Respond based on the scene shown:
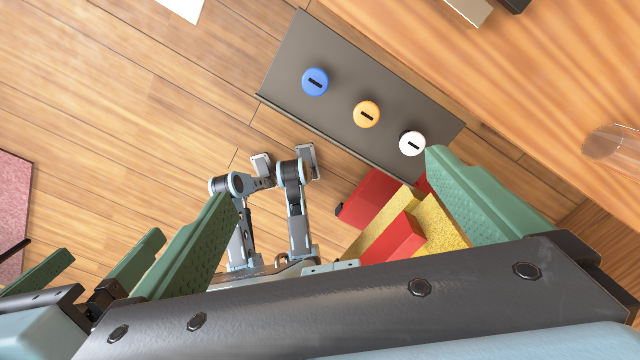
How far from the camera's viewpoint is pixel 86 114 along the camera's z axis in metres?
1.245

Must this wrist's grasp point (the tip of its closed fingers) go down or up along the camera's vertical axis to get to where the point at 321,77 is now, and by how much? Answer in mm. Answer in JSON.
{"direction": "up", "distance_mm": 147}

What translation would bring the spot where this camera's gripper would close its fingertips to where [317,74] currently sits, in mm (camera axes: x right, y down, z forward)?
(-7, -151, 225)

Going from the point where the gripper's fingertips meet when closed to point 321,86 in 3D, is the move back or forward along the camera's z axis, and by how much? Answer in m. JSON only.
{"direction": "forward", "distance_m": 0.230}

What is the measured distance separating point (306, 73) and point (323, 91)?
0.034 m

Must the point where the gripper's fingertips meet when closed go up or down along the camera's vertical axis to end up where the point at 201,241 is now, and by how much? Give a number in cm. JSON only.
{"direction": "down", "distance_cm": 2.5}

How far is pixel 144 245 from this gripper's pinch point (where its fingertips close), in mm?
214

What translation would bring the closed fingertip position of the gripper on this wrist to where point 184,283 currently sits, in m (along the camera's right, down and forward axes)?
(-0.056, 0.037, -0.048)

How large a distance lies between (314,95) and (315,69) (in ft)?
0.116

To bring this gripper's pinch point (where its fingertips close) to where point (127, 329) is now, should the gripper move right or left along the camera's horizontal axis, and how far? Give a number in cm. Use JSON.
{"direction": "left", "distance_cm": 5.0}

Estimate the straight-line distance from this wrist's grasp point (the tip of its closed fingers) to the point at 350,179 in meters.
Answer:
1.239

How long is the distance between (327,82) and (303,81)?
0.034 m

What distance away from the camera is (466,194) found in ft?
0.326

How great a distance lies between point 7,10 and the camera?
1055 mm

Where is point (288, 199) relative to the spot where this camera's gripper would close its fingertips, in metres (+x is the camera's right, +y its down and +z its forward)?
(-0.105, 0.060, 0.714)

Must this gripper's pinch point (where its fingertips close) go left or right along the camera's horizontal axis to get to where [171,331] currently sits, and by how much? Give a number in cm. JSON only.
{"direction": "left", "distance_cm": 3.7}

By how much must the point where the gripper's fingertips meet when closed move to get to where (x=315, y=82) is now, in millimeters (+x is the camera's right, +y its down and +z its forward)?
(-9, -140, 227)

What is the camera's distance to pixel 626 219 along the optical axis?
557 mm

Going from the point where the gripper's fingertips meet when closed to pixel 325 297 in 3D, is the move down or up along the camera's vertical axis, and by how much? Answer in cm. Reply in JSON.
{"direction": "down", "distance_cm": 2.3}

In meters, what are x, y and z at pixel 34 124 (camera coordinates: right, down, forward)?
(-1.348, -0.262, 1.271)
